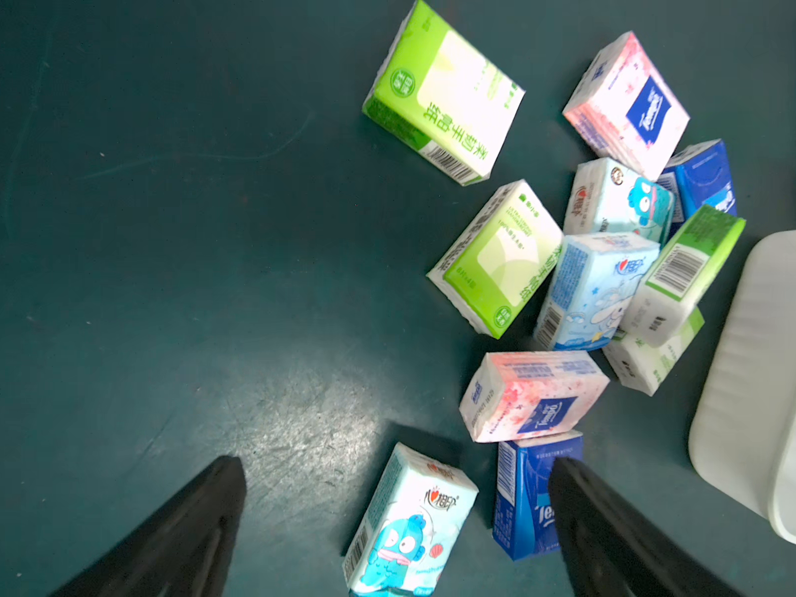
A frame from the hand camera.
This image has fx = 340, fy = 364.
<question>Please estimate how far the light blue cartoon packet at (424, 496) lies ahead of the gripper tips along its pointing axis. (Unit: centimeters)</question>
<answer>5.5</answer>
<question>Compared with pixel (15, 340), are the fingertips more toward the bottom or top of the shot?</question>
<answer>bottom</answer>
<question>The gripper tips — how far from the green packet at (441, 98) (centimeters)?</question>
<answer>15.9</answer>
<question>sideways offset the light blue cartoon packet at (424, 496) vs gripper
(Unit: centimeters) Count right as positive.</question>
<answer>1.4</answer>
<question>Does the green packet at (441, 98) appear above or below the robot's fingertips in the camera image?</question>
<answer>above</answer>
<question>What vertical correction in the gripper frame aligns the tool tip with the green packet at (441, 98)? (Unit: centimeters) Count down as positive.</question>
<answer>-9.3</answer>
